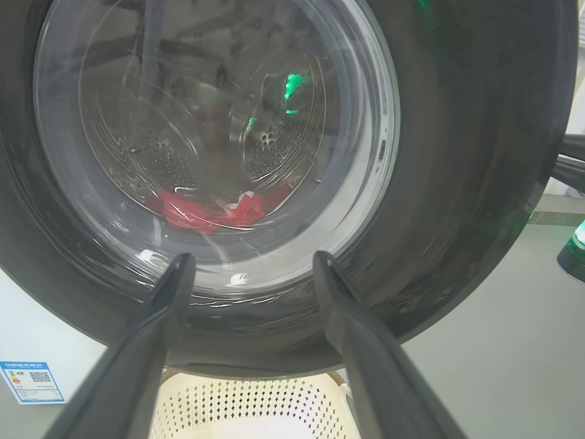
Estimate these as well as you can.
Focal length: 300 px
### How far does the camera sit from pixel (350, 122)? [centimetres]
It's 33.3 cm away.

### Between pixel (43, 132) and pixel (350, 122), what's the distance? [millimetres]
Just about 312 mm.

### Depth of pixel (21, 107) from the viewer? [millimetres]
That's 238 mm.

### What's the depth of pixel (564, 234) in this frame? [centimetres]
I'd say 150.6 cm.

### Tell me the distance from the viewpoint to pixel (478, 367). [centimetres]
The depth is 72.0 cm.

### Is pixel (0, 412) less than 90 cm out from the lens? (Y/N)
Y

